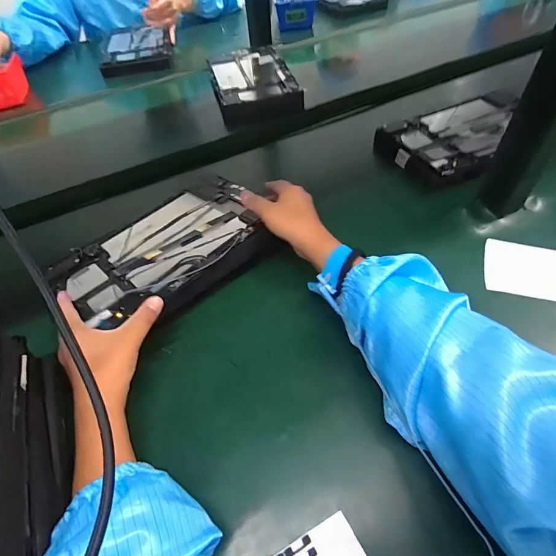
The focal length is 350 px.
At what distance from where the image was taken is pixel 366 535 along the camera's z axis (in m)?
0.249

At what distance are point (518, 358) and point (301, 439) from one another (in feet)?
0.557

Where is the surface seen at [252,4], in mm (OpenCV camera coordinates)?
(-57, -595, 768)

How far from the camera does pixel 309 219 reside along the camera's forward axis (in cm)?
36.0

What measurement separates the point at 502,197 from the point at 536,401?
276mm

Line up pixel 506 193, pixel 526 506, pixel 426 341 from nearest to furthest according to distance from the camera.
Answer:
pixel 526 506, pixel 426 341, pixel 506 193

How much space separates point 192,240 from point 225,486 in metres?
0.248

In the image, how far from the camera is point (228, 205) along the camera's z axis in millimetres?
435

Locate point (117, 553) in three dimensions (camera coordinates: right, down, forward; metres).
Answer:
(-0.085, 0.146, 0.186)

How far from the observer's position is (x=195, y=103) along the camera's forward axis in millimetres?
1145

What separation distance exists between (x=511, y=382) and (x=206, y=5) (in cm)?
111.8

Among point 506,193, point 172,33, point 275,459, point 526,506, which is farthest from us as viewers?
point 172,33

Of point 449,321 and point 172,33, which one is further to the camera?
point 172,33

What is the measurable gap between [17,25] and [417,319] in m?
1.074

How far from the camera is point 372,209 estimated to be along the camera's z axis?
1.927ft

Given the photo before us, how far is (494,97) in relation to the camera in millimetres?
585

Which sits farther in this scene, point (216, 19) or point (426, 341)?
point (216, 19)

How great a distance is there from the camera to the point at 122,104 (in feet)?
3.770

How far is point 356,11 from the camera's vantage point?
39.35 inches

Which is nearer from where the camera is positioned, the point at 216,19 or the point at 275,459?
the point at 275,459

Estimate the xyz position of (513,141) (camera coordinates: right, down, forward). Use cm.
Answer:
(24.6, -14.2, 36.8)

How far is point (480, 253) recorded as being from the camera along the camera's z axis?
1.297ft

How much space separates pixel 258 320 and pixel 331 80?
1.362 metres
